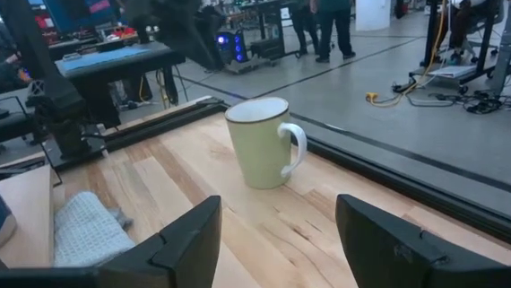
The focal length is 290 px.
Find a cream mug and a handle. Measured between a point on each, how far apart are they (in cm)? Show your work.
Cream mug: pixel (261, 129), depth ≈ 38.9 cm
Handle: pixel (287, 126), depth ≈ 39.3 cm
Offset in the image plane ≈ 3.5 cm
Depth offset = 39.3 - 38.9 = 0.4 cm
Straight-line distance = √(offset in the image plane² + depth offset²) = √(3.5² + 0.4²) = 3.5 cm
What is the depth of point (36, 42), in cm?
52.8
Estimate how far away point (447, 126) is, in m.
2.161
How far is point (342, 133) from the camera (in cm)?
234.7
